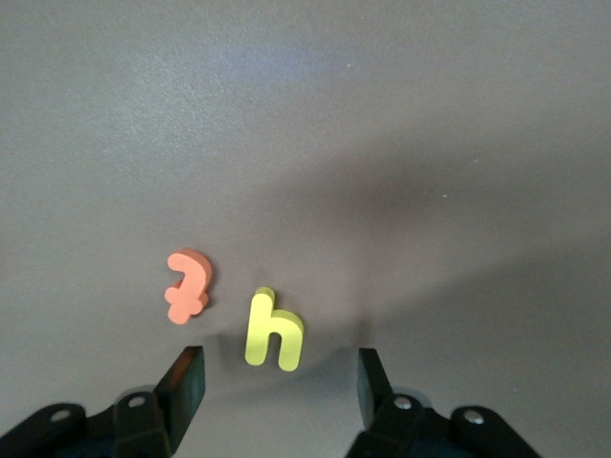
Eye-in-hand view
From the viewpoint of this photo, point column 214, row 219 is 15.2 centimeters away.
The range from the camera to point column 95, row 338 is 16.8 centimeters.
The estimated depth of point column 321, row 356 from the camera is 16.3 centimeters.
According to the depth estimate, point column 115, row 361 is 17.0 centimeters from the camera.
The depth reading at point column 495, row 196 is 14.3 centimeters.
